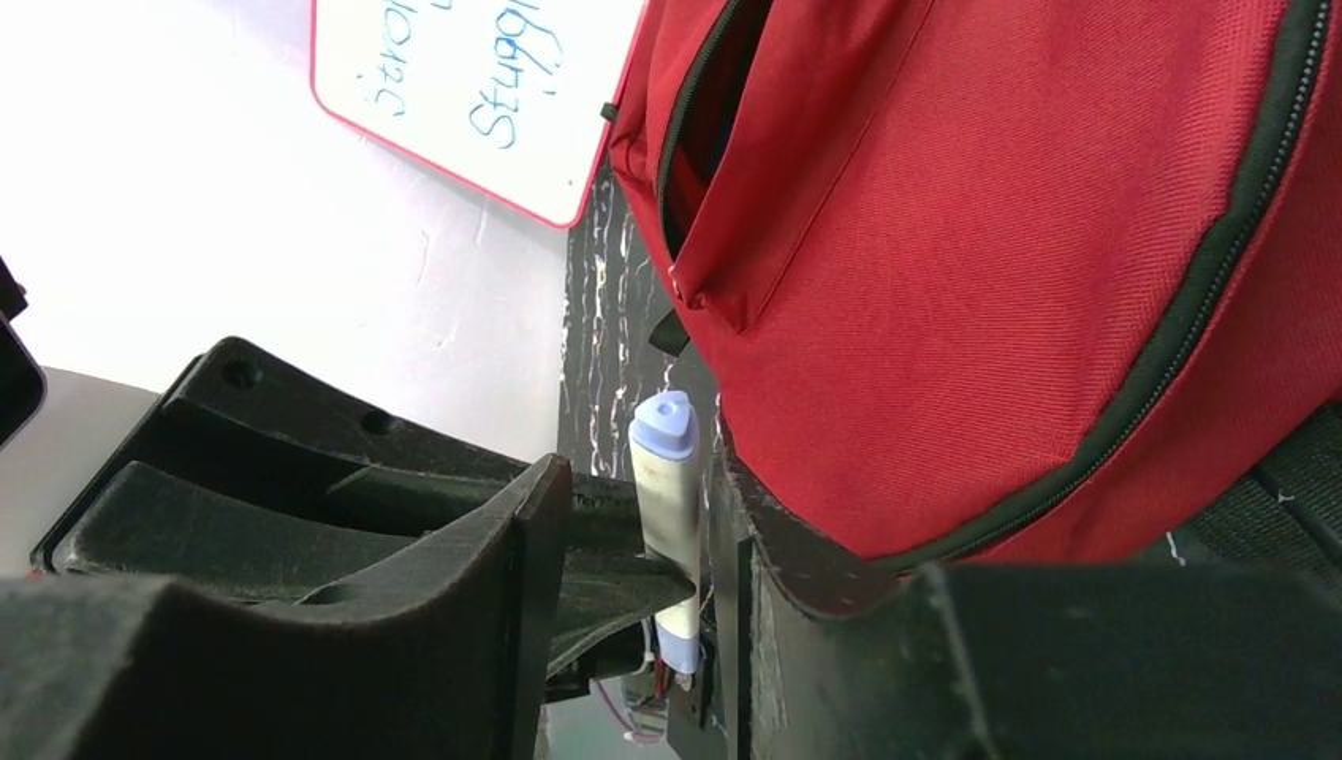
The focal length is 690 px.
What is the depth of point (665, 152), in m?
0.31
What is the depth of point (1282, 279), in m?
0.18
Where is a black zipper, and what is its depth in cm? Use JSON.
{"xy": [1293, 78], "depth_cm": 13.1}
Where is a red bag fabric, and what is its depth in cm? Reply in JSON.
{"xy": [994, 252], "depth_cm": 22.1}
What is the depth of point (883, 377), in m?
0.26
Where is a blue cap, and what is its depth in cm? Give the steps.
Pixel: (663, 431)
Endpoints: (635, 414), (698, 431)
Size in the image = sqrt((698 - 635)^2 + (431 - 414)^2) = 65 px
Physical size ≈ 1.2 cm
Depth = focal length * physical size / size in the image = 690 * 1.2 / 65 = 12.7 cm
